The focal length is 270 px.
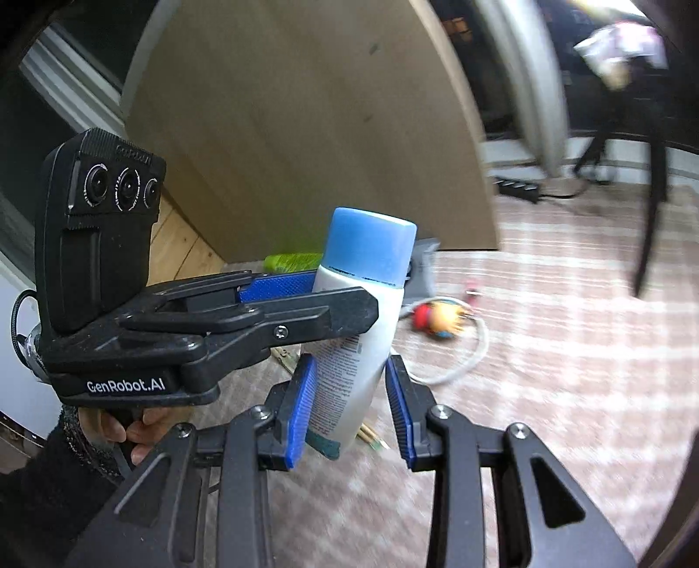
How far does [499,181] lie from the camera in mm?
251

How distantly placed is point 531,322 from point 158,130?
485mm

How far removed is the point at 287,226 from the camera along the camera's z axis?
1.138 feet

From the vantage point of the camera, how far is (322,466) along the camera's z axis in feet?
0.705

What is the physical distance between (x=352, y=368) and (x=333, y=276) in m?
0.040

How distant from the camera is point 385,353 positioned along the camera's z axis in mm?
116

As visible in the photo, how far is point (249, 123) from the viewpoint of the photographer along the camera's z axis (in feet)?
0.728

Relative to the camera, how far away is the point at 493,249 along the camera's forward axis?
232 millimetres

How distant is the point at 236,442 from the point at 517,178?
333mm

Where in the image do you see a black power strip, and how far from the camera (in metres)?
(518, 189), 0.231 metres

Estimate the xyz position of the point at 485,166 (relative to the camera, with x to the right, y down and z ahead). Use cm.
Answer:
(10.9, -9.8, 17.7)

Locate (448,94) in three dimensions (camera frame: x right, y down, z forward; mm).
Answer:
(69, -135, 140)

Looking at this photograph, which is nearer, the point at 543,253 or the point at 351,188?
the point at 543,253

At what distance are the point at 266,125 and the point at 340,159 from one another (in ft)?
0.276

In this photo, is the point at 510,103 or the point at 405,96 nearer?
the point at 405,96

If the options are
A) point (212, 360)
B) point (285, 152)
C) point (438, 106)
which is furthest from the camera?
point (285, 152)

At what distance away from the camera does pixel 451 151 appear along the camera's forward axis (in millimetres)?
177

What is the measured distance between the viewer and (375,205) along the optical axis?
0.256 meters
